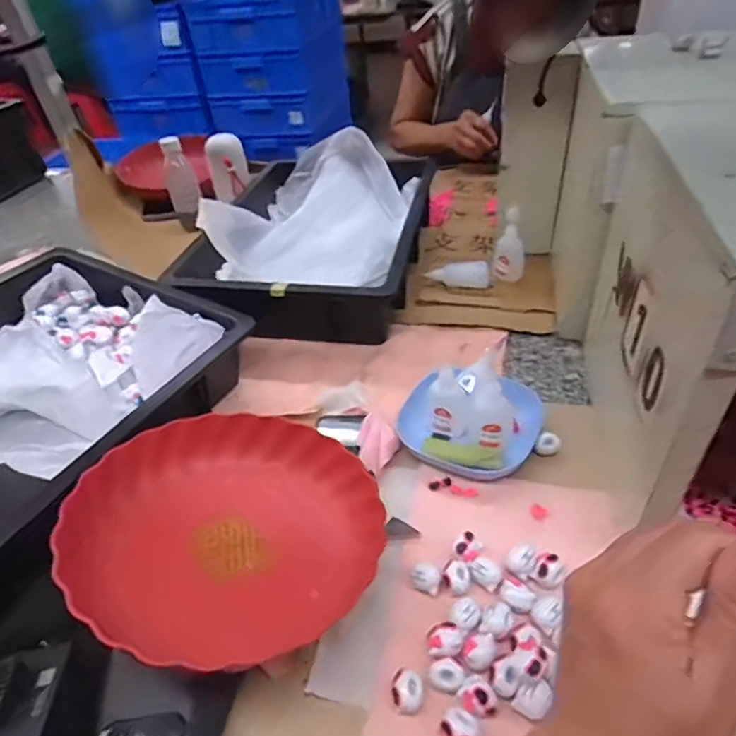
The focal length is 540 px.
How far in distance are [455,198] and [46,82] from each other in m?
0.734

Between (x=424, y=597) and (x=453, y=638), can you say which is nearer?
(x=453, y=638)

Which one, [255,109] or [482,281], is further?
[255,109]

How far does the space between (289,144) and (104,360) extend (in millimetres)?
1812

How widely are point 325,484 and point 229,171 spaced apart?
73.6 centimetres

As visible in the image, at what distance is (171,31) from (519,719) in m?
2.456

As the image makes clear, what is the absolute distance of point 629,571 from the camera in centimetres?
20.6

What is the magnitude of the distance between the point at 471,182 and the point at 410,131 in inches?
12.28

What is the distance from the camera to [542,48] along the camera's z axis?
0.645 meters

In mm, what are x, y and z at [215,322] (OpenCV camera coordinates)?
(-174, -52, 612)

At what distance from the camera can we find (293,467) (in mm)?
504

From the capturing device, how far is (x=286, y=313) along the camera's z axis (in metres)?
0.702

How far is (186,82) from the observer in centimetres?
216.9

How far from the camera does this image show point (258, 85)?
213.5 centimetres

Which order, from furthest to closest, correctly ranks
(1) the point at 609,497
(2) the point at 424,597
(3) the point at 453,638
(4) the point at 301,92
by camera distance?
1. (4) the point at 301,92
2. (1) the point at 609,497
3. (2) the point at 424,597
4. (3) the point at 453,638

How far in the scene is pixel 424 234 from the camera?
2.934ft

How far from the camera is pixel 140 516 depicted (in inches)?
18.06

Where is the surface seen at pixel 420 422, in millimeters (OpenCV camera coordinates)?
(55, 56, 559)

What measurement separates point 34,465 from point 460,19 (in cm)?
117.2

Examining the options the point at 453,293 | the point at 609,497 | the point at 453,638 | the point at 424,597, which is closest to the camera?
the point at 453,638

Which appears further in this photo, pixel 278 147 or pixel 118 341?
pixel 278 147

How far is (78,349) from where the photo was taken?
64.8 centimetres

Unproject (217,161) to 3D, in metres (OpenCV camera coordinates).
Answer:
(-0.280, -0.385, 1.003)
